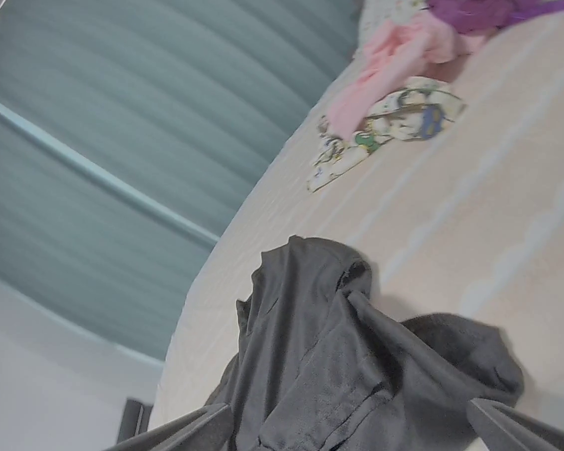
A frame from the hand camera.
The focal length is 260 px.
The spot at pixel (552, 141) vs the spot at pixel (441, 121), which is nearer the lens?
the spot at pixel (552, 141)

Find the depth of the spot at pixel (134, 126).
about 59.8 inches

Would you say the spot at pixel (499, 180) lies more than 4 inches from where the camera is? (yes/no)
yes

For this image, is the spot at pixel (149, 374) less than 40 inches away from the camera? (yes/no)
no

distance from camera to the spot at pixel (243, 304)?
about 16.9 inches

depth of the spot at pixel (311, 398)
about 6.0 inches

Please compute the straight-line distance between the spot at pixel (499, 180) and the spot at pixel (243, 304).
about 15.6 inches

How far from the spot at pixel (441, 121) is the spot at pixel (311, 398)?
about 11.3 inches

